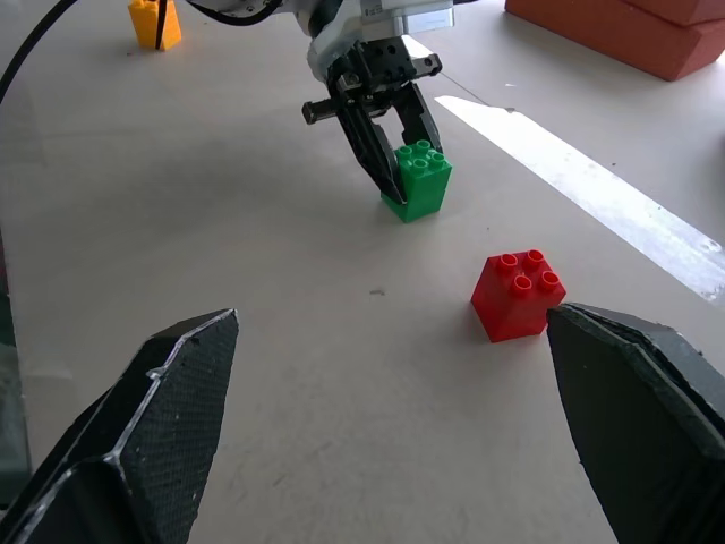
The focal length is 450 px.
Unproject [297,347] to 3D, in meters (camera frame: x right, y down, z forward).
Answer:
(-0.030, 0.038, 0.229)

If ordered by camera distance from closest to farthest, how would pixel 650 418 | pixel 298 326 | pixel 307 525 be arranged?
pixel 650 418 → pixel 307 525 → pixel 298 326

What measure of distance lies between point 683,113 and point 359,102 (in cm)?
33.3

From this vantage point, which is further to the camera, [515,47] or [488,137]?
[515,47]

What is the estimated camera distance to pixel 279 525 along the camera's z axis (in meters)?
0.175

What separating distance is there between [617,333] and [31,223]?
0.327 m

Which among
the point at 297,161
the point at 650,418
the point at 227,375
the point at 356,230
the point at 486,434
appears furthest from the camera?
the point at 297,161

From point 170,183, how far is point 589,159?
0.322 metres

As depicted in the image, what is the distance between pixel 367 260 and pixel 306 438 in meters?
0.113

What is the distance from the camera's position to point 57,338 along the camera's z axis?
0.226 metres

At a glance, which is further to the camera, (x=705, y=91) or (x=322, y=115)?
(x=705, y=91)

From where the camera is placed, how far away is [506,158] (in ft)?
1.153

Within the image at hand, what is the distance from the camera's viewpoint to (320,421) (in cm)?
20.4

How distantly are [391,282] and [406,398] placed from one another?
0.072 metres

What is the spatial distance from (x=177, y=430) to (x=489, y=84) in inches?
17.61

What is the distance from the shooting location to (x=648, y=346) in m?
0.072

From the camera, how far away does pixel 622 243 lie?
0.957ft

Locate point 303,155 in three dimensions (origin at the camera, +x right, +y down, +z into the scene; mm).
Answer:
(-41, -89, 337)

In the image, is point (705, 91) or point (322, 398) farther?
point (705, 91)

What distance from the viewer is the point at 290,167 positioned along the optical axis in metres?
0.326

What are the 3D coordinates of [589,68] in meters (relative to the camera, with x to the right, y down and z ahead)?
(0.247, -0.217, 0.467)

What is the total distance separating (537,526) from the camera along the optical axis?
0.585ft

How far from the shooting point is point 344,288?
0.256 meters
